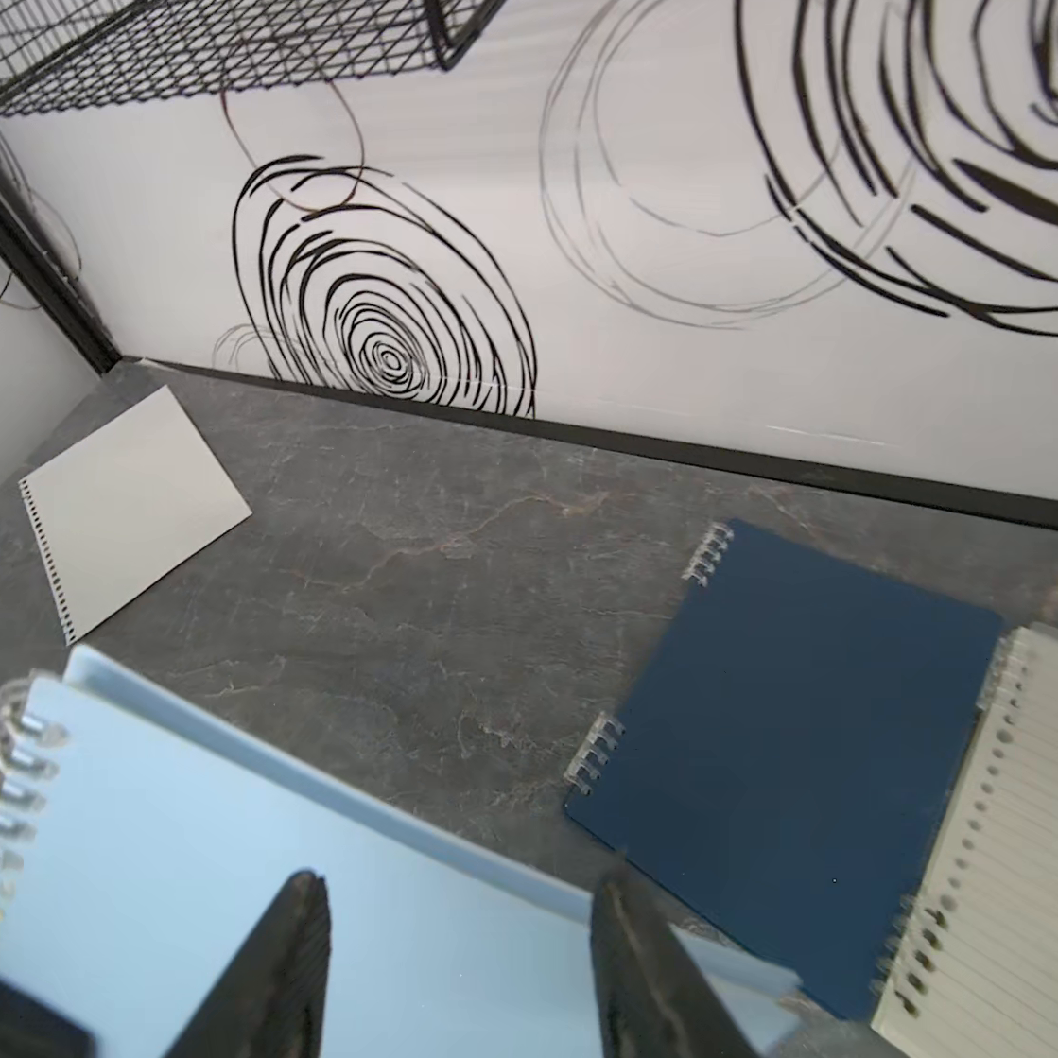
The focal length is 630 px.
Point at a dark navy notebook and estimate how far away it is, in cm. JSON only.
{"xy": [789, 730], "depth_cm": 34.4}
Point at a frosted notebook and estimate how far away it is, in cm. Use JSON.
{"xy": [133, 497], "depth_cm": 60.3}
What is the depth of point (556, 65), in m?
0.356
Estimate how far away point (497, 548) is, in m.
0.464
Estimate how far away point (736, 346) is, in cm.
42.8
